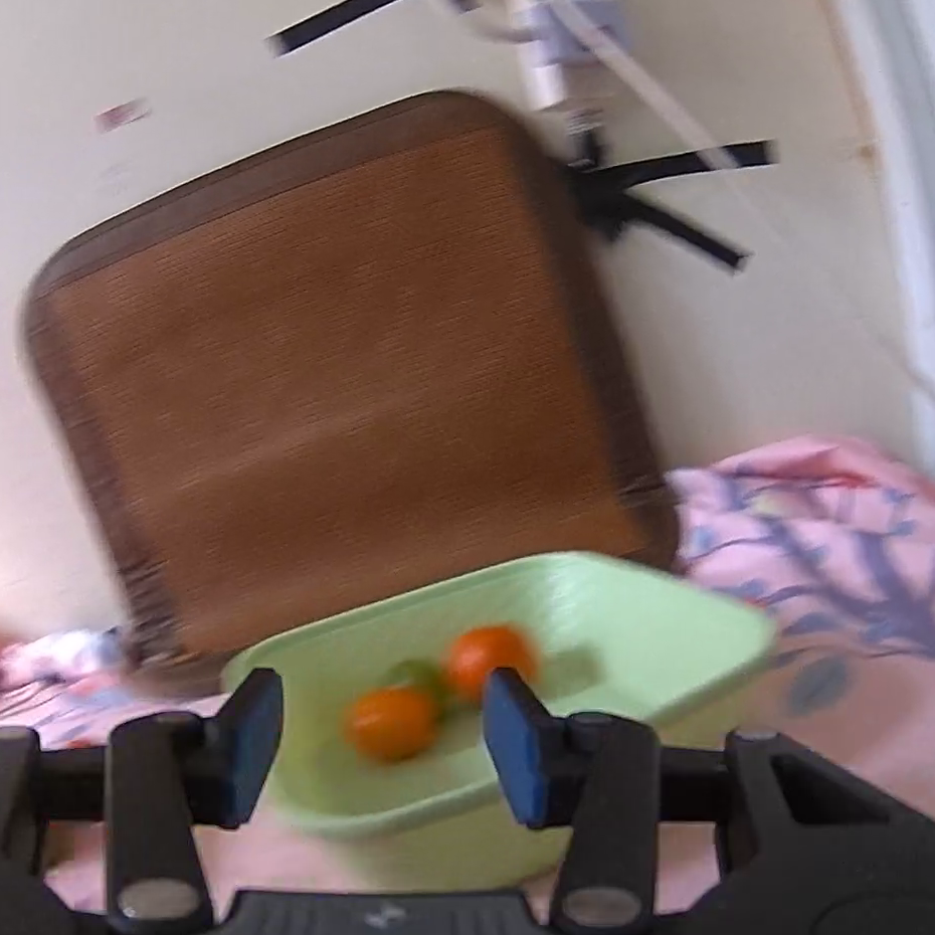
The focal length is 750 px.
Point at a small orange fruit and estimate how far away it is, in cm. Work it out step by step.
Pixel: (387, 723)
Endpoints: (345, 724), (436, 724)
Span in the image = 436 - 345 = 91 px
Physical span: about 3.7 cm
Distance from the camera = focal length * physical span / span in the image = 750 * 3.7 / 91 = 30.5 cm
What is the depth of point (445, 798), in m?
0.176
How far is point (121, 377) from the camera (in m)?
0.485
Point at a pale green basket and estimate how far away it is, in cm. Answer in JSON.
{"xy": [633, 641], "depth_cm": 29.8}
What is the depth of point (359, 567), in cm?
49.5
